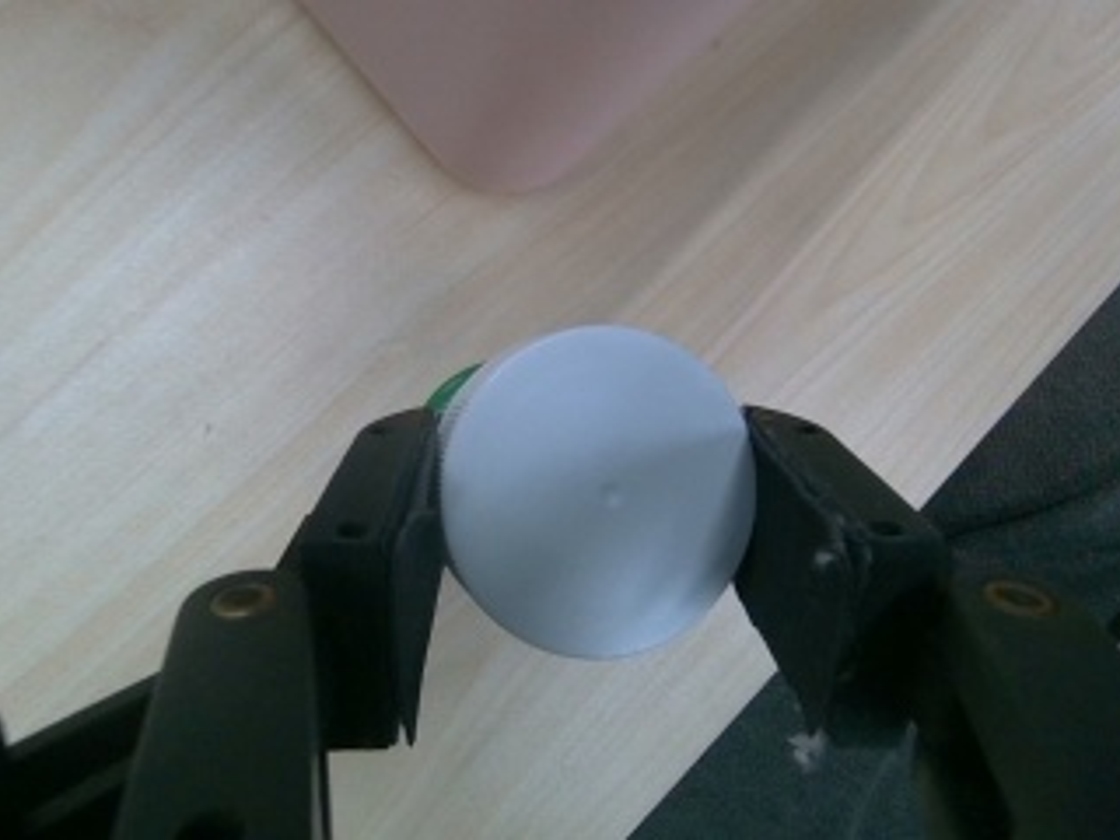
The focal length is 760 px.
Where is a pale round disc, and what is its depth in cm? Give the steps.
Location: (600, 484)
Opposite edges: (598, 327), (598, 656)
Span in the image = 656 - 327 = 329 px
True span ≈ 4.0 cm
Depth = focal length · true span / span in the image = 760 · 4.0 / 329 = 9.2 cm
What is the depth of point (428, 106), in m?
0.192
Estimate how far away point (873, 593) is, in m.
0.072
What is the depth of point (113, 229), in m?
0.178
